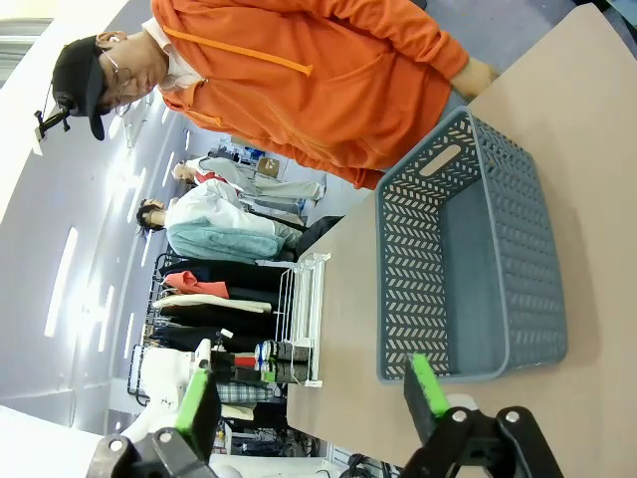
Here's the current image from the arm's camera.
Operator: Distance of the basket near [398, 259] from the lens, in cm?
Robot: 52
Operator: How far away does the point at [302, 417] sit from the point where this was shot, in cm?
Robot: 102
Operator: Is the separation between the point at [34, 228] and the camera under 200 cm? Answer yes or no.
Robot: No
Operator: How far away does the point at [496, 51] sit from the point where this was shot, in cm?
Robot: 151
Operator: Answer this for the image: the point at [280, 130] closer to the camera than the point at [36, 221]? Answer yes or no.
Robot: Yes
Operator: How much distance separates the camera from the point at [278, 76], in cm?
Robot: 57
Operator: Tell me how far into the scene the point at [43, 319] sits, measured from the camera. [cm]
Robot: 256
